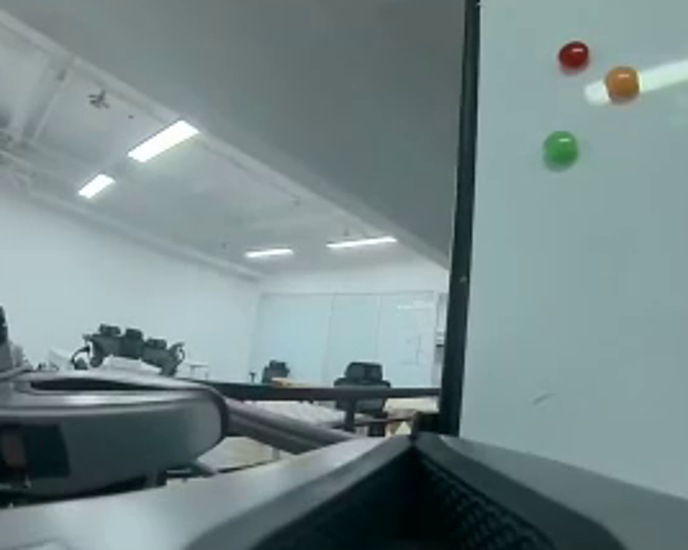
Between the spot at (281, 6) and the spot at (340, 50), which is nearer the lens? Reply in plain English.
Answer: Of the spot at (340, 50) and the spot at (281, 6), the one in front from the camera's view is the spot at (281, 6).
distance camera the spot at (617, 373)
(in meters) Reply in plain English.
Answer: In camera coordinates, the spot at (617, 373) has a depth of 0.22 m.
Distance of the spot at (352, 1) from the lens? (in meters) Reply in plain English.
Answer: By my estimate, the spot at (352, 1) is 2.14 m from the camera.
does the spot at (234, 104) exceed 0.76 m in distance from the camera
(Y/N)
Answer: Y
